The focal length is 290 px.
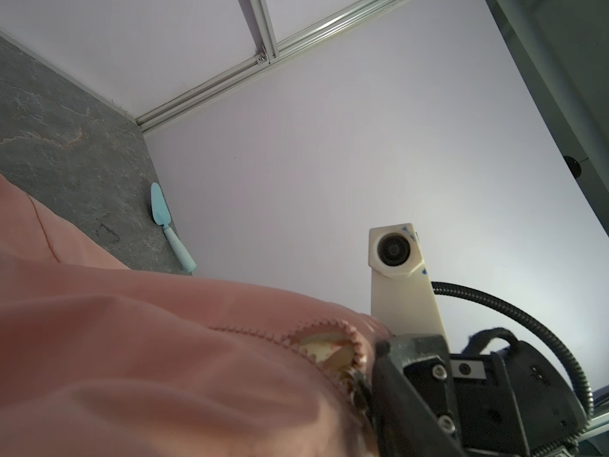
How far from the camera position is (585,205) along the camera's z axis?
0.71m

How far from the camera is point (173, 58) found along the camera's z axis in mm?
622

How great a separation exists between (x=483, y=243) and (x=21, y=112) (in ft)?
2.99

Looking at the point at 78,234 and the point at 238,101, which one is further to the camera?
the point at 238,101

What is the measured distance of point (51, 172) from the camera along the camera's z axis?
392 millimetres

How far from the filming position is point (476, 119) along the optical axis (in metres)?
0.73

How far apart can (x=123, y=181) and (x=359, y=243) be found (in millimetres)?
539

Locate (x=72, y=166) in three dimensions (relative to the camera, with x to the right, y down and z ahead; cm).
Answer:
(-36.6, -9.3, 43.5)

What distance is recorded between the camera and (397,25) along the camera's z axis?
74.3 centimetres

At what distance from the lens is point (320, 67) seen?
2.457ft

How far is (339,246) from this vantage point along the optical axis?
732 millimetres

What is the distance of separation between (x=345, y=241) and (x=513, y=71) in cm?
58.1

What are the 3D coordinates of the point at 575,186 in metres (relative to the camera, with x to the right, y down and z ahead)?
(0.649, -0.097, 0.711)

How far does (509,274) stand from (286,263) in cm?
53.4

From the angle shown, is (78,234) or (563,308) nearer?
(78,234)

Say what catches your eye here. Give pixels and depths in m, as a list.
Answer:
- zip teeth (358, 352): 0.096 m

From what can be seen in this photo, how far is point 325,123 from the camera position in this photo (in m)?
0.74
